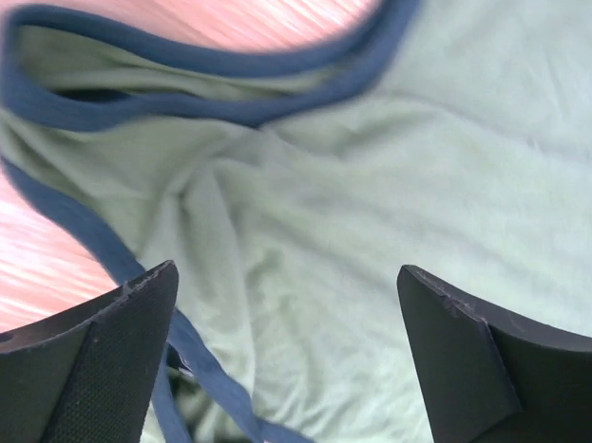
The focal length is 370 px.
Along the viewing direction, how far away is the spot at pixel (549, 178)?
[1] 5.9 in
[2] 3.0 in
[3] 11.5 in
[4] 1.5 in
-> 3
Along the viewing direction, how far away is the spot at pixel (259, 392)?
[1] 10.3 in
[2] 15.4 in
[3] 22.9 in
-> 1
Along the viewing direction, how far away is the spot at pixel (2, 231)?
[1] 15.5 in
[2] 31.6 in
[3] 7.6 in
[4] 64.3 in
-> 3
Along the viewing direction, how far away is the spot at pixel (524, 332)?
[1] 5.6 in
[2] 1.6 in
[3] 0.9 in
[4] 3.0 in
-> 4
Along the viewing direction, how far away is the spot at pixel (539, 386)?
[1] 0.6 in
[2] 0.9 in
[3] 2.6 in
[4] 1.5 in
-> 3
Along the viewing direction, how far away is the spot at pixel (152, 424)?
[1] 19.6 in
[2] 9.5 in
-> 2
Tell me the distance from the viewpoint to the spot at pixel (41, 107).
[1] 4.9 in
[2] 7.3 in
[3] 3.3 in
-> 2
